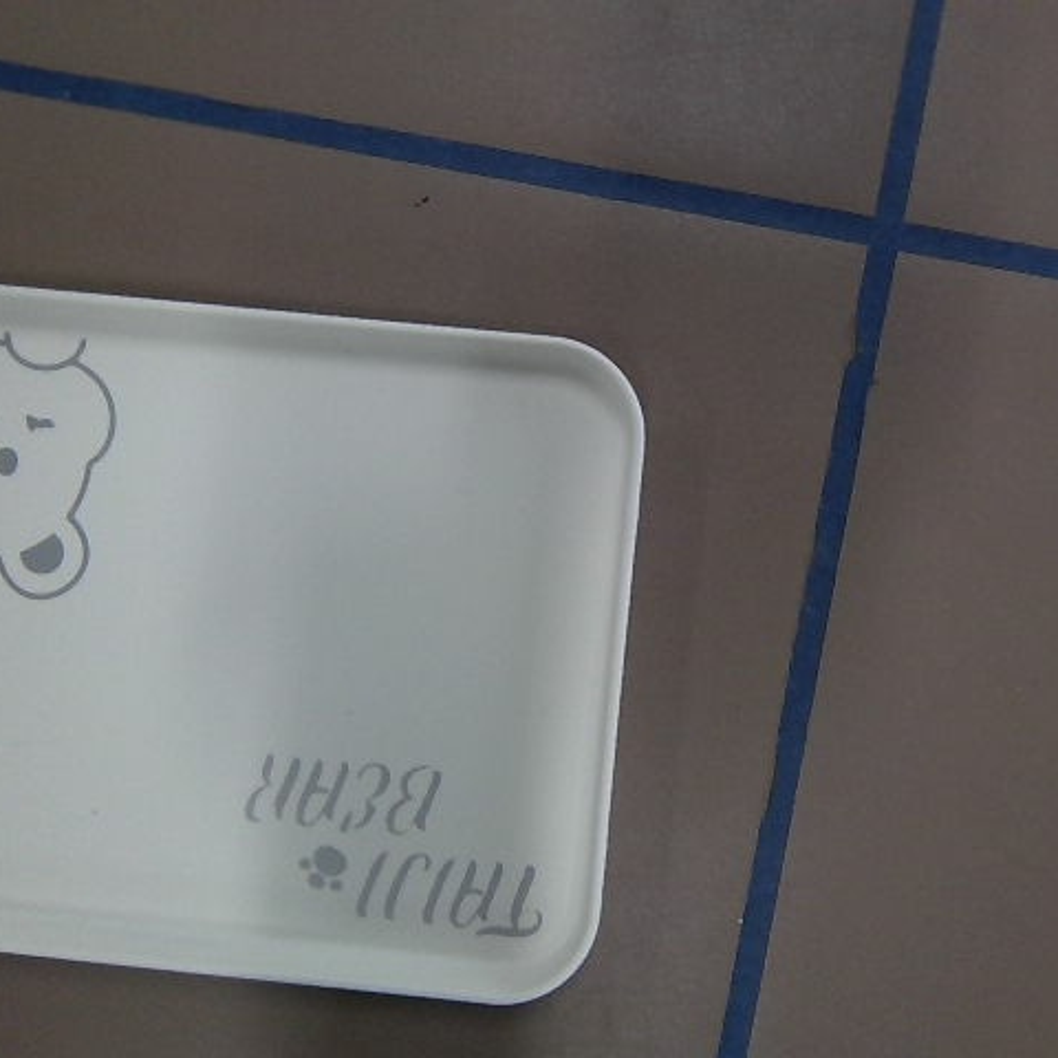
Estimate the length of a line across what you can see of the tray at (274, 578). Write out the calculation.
True size ≈ 22.6 cm
Opposite edges: (222, 972), (283, 314)
Apparent size = √((283 - 222)² + (972 - 314)²) = 661 px
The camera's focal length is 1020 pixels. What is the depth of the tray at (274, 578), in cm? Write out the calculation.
Distance = focal length · true size / apparent size = 1020 · 22.6 / 661 = 34.9 cm
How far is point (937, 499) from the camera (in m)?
0.35
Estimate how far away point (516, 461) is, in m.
0.35
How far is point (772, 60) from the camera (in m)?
0.35
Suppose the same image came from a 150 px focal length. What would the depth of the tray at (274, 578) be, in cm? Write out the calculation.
Distance = focal length · true size / apparent size = 150 · 22.6 / 661 = 5.1 cm
